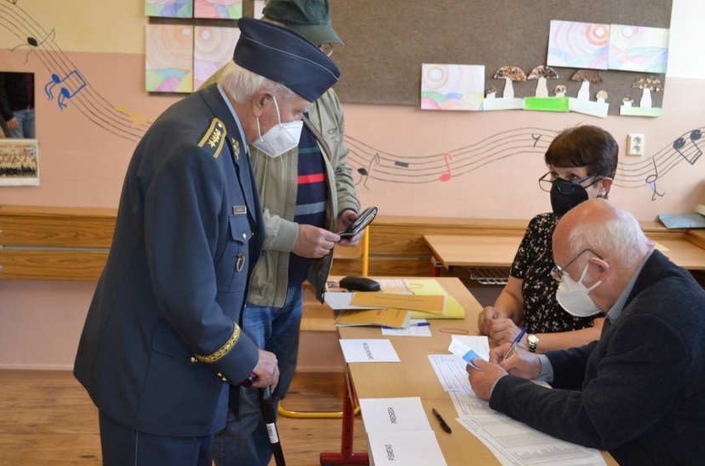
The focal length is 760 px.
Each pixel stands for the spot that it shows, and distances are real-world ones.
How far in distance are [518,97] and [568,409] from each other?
2486 millimetres

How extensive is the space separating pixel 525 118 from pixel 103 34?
208 cm

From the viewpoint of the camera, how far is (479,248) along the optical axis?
3563 millimetres

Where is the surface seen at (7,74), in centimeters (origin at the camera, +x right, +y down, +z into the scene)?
(-161, -74, 358)

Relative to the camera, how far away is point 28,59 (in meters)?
3.58

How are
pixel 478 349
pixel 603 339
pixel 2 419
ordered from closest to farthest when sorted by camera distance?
1. pixel 603 339
2. pixel 478 349
3. pixel 2 419

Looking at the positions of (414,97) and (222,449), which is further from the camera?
(414,97)

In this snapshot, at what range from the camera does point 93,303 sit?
175 centimetres

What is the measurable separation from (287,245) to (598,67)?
2.26 metres

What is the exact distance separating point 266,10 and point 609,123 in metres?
2.23

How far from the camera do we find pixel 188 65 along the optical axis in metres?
3.64

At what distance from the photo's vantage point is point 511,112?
383cm

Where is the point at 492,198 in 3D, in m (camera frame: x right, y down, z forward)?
(0.72, -0.18, 3.92)

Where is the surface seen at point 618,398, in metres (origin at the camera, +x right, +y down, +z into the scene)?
(0.53, 0.33, 1.52)

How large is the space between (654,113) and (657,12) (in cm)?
50

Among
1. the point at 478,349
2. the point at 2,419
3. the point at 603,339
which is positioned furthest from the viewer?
the point at 2,419

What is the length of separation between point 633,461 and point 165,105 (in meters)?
2.79

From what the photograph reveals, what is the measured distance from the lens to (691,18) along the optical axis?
381 centimetres

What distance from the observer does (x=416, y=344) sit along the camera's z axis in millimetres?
2194

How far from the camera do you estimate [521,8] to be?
3.70m

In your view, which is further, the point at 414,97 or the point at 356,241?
the point at 414,97

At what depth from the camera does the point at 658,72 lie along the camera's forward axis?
383cm

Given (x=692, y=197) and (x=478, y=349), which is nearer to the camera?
(x=478, y=349)
